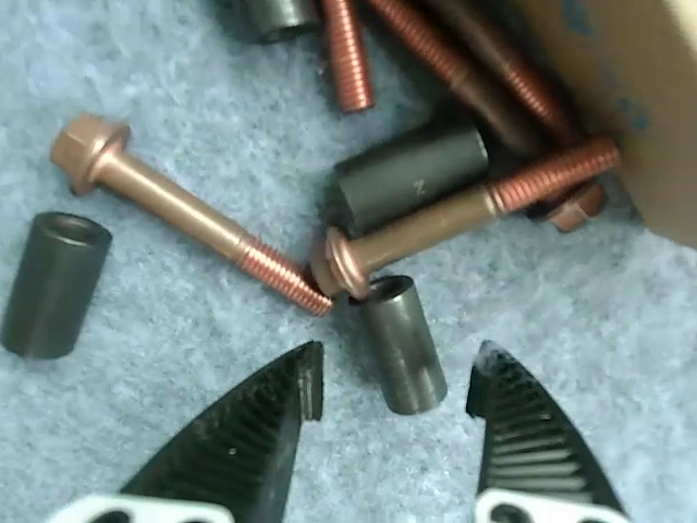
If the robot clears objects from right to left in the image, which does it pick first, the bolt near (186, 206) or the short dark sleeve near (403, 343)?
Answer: the short dark sleeve
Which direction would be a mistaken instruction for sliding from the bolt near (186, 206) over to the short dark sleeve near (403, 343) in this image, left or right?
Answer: left
